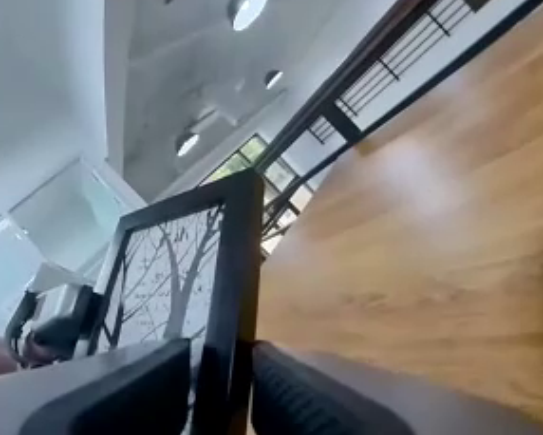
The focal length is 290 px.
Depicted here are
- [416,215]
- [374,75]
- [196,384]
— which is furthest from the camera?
[374,75]

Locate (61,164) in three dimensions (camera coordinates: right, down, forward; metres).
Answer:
(-1.961, -0.494, 2.216)

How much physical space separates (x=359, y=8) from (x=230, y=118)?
334.2 centimetres

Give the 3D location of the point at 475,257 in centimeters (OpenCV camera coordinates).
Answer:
(17.9, 3.6, 23.0)

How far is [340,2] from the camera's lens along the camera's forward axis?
4782 mm

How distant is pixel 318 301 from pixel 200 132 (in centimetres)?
527.5

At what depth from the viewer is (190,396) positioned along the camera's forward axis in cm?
10.3

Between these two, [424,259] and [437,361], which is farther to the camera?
[424,259]

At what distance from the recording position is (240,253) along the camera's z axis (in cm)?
12.4

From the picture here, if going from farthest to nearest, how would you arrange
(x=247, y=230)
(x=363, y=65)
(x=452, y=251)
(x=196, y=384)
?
(x=363, y=65)
(x=452, y=251)
(x=247, y=230)
(x=196, y=384)

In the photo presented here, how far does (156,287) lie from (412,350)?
20.0 cm

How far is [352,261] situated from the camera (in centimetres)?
39.9

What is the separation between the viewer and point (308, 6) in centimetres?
477.0

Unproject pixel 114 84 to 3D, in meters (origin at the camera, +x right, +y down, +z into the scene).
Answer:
(-1.088, -0.951, 1.707)

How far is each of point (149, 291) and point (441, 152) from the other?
1.484ft

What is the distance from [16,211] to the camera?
199.7 cm

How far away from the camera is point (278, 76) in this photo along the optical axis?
19.742 feet

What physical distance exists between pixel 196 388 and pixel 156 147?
17.080 ft

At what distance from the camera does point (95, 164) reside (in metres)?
2.40

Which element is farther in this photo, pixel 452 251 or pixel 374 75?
pixel 374 75

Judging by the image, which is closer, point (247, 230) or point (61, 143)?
point (247, 230)

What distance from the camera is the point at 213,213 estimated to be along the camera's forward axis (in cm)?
13.8

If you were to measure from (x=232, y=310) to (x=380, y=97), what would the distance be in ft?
20.99
